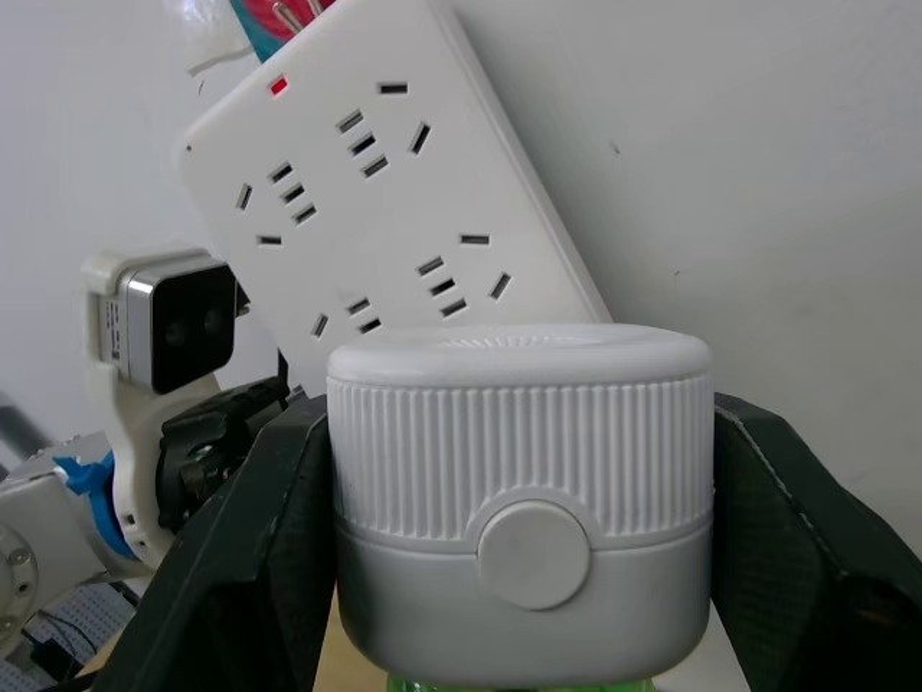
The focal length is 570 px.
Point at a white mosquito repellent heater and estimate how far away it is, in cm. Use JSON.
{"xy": [523, 467], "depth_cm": 7.0}
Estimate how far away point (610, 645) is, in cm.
7.2
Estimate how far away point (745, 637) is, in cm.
7.2
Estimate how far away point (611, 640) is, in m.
0.072
